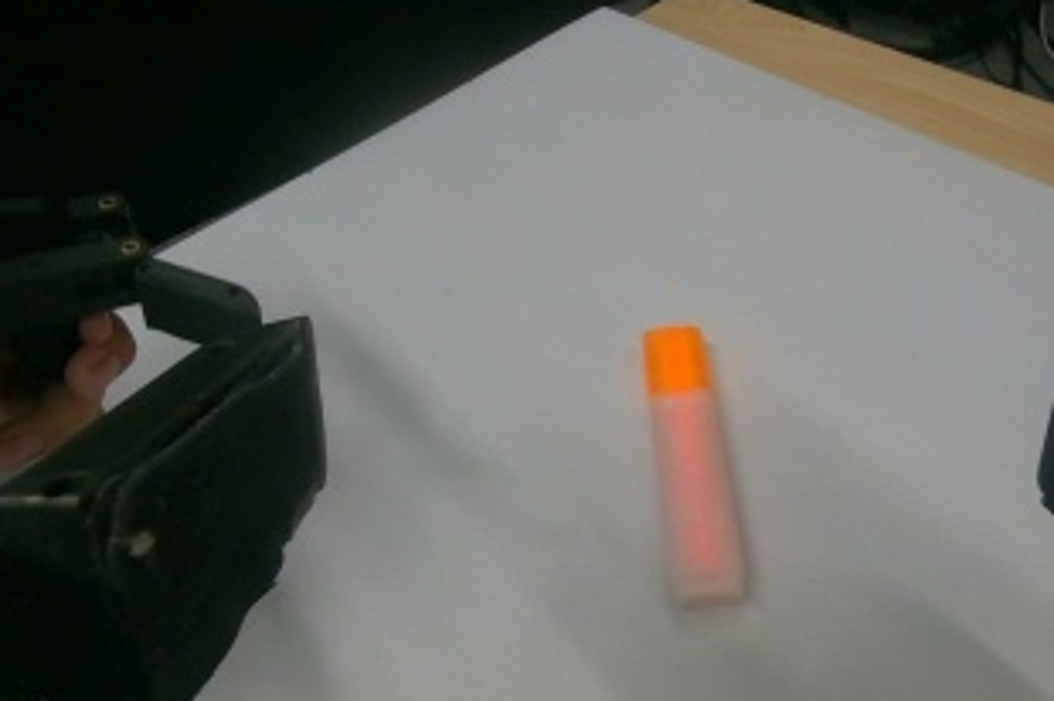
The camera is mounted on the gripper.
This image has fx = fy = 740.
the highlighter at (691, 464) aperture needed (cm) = 2.6
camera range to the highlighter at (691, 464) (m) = 0.273
